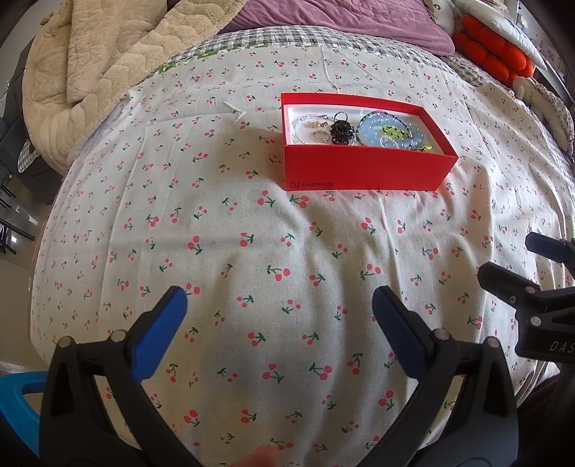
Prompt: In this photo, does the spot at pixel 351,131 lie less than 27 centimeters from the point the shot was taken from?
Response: yes

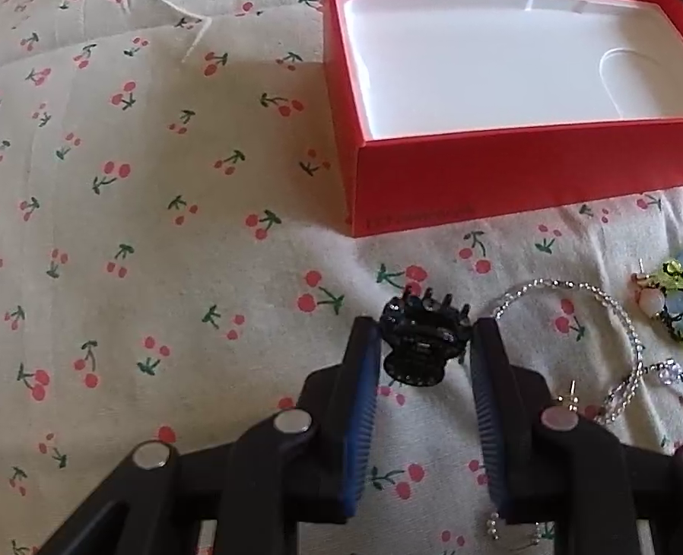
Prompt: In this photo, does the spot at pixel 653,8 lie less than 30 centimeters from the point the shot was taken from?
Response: yes

